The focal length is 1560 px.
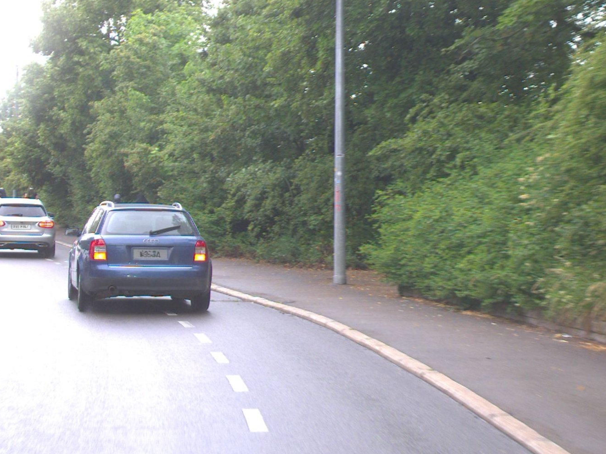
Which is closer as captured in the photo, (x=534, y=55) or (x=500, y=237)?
(x=500, y=237)

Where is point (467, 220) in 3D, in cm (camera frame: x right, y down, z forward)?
(200, -7, 1905)

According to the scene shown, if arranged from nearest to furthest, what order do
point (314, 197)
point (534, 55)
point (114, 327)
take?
1. point (114, 327)
2. point (534, 55)
3. point (314, 197)

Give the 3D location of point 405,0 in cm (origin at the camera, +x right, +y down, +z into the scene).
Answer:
(173, -382, 2645)

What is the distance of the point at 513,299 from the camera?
17.8 m

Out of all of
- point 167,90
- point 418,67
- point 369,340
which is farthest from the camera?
point 167,90

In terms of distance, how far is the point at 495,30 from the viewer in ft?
86.3

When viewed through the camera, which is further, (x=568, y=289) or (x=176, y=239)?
(x=176, y=239)

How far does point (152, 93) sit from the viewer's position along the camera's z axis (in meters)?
43.5

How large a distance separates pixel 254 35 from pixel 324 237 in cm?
500

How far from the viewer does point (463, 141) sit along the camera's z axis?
864 inches

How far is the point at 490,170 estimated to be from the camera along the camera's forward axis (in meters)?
21.3

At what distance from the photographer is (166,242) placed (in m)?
19.4

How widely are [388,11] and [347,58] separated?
1.23m

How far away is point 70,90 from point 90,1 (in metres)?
5.52

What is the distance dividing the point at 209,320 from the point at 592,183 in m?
5.16

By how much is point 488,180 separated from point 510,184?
0.93 ft

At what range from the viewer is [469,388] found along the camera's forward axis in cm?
1181

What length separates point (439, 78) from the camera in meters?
27.0

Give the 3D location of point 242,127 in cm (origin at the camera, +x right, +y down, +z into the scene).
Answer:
(-153, -249, 3941)

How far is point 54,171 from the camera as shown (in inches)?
2564

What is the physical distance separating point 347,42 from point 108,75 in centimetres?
2407

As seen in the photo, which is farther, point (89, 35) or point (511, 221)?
point (89, 35)
